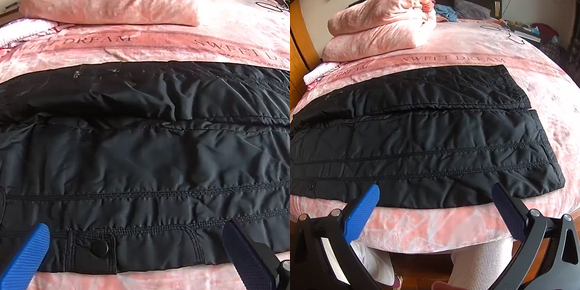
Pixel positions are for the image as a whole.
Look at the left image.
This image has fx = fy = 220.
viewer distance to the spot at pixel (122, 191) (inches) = 10
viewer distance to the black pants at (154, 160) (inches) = 11
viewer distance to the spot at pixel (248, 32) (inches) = 24
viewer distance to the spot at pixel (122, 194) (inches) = 10
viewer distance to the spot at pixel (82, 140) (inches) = 12
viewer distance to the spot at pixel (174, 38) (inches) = 21
